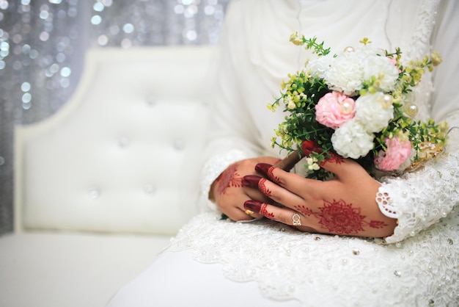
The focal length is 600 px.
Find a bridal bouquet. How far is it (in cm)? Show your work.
Location: (358, 109)
Opposite edges: (281, 93), (446, 127)
Size in the image = √((446 − 281)² + (127 − 93)²) = 168 px
Actual size ≈ 18.0 cm
Depth = focal length × actual size ÷ size in the image = 600 × 18.0 ÷ 168 = 64.3 cm
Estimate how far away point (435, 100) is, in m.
0.796
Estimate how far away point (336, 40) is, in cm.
79.0
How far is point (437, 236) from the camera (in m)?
0.685
